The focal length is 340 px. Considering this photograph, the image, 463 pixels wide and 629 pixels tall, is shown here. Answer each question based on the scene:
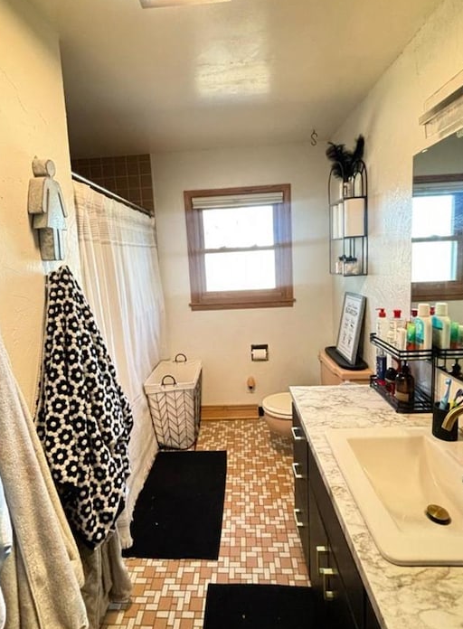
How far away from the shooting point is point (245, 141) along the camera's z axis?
105 inches

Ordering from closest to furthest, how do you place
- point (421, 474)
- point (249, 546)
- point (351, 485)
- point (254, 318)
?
point (351, 485) → point (421, 474) → point (249, 546) → point (254, 318)

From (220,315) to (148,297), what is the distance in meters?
0.70

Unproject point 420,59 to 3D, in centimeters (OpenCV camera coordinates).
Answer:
(80, -108, 137)

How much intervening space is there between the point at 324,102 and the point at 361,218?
75 centimetres

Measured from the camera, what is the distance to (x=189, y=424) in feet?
8.66

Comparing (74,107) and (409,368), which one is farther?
(74,107)

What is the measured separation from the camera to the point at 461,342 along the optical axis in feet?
4.32

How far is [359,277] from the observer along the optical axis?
2.29 meters

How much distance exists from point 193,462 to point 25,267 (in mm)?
1929

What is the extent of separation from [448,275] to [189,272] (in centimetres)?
210

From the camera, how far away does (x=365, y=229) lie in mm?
2083

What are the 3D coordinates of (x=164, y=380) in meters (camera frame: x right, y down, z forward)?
(-0.52, 0.50, 2.63)

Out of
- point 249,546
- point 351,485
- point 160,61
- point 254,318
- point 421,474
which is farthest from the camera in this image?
point 254,318

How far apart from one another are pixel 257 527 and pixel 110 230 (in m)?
1.86

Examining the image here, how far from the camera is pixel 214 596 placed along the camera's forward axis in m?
1.56

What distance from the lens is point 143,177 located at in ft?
9.38

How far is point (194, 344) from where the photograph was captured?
3.12m

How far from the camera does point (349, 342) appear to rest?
2.46 m

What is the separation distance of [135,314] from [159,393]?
0.64m

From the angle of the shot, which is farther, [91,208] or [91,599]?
[91,208]

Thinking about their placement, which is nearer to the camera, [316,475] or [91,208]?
[316,475]

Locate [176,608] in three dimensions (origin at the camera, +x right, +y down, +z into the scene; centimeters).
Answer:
(-23, 124, 151)
